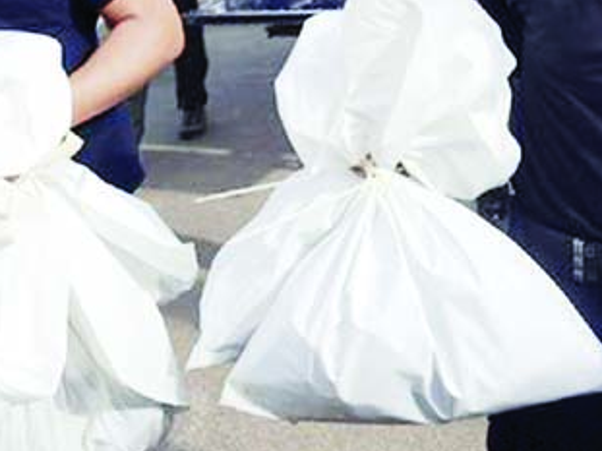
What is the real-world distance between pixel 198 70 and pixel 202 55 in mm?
107

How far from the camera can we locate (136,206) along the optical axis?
183 centimetres

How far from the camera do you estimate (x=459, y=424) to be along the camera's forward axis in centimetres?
346

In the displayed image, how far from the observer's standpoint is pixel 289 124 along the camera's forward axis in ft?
5.66

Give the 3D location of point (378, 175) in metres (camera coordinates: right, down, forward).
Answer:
(0.11, -0.07, 1.66)

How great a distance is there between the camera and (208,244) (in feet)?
15.9

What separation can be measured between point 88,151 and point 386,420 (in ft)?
3.01

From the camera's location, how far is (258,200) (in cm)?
534

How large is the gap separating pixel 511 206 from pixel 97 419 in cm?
81

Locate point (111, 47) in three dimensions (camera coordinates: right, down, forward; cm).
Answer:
(-33, -32, 200)

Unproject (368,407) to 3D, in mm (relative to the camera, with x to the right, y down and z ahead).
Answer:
(87, 243, 1603)

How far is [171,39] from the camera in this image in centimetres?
211

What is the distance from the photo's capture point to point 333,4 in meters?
5.78

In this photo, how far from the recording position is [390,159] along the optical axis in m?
1.65

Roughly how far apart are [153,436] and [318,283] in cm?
47

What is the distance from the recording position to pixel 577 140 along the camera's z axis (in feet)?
6.20
